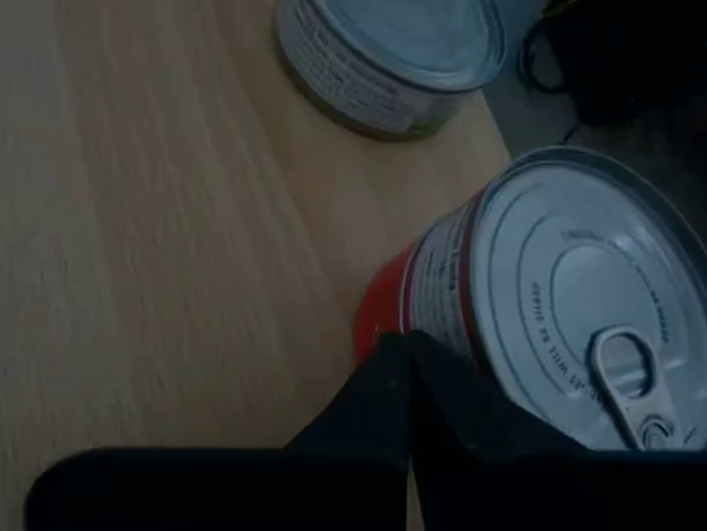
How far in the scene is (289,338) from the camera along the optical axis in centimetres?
14.5

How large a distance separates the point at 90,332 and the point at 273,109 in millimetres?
96

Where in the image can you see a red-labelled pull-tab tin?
(573,317)

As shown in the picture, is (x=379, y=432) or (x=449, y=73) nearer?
(x=379, y=432)

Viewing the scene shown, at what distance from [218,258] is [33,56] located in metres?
0.082

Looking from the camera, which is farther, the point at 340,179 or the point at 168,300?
the point at 340,179

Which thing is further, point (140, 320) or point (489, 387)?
point (140, 320)

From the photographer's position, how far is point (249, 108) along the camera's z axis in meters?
0.167

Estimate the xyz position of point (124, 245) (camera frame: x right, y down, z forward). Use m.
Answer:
(-0.064, -0.006, 0.134)

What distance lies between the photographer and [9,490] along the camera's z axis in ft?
0.343

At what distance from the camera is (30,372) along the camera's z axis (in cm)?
11.4

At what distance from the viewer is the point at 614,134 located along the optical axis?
191.2cm

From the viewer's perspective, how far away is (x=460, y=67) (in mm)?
169

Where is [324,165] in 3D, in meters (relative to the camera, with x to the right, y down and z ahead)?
(-0.010, -0.036, 0.173)

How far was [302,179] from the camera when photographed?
0.167 metres

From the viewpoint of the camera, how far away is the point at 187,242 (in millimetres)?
142

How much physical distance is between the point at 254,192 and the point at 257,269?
1.06 inches

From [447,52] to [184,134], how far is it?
95 mm
